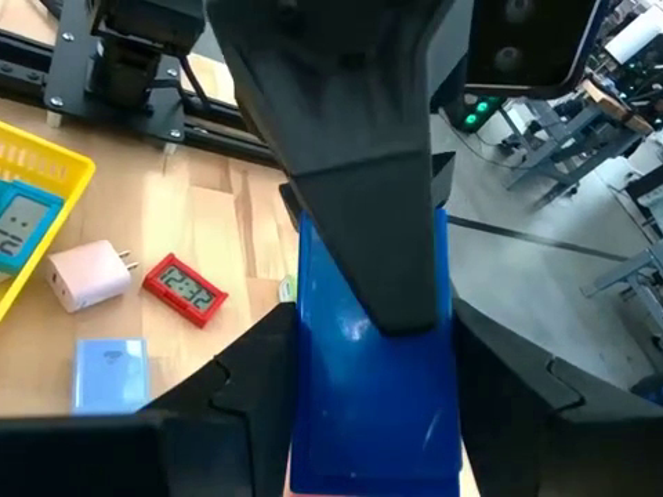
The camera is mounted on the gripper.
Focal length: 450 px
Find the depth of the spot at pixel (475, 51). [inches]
It's about 6in away.
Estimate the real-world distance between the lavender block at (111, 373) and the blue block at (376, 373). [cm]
About 26cm.
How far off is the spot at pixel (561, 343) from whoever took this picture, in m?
2.38m, roughly.
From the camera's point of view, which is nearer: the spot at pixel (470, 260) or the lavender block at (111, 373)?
The nearer one is the lavender block at (111, 373).
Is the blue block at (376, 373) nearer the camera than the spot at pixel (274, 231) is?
yes
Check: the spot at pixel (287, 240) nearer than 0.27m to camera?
no
